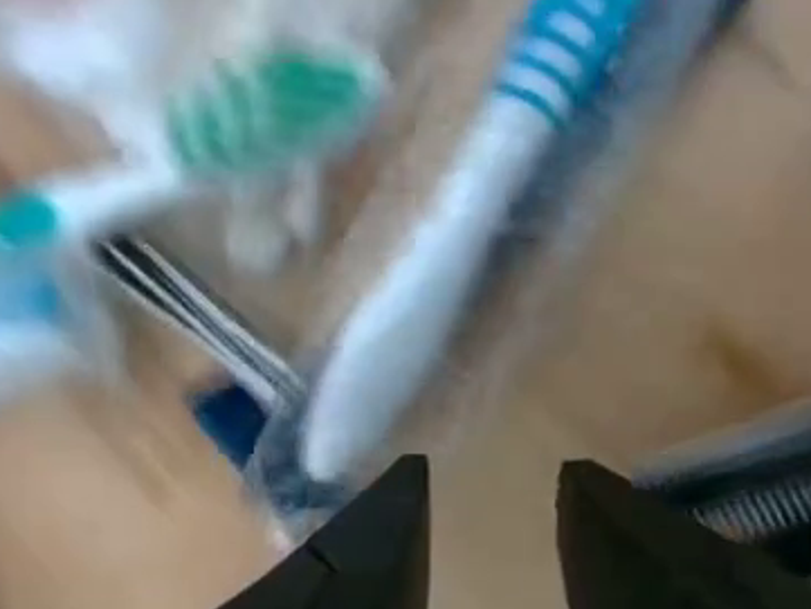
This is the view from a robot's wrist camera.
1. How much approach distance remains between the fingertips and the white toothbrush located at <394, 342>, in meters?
0.011 m
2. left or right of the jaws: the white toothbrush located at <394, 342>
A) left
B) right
A
